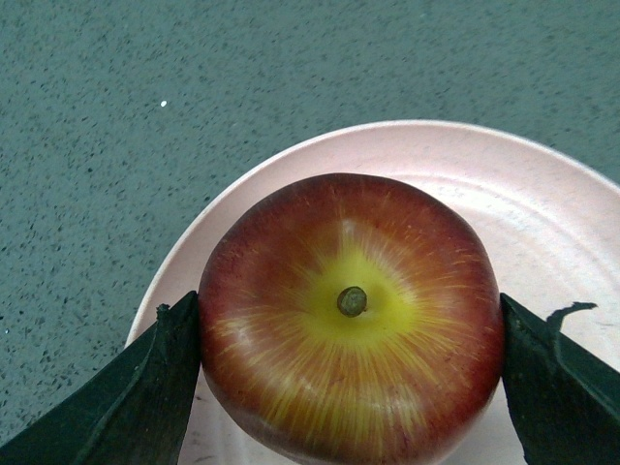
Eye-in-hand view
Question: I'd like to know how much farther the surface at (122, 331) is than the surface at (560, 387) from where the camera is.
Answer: ~87 millimetres

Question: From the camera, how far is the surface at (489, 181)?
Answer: ~169 millimetres

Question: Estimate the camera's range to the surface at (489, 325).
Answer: ~79 millimetres

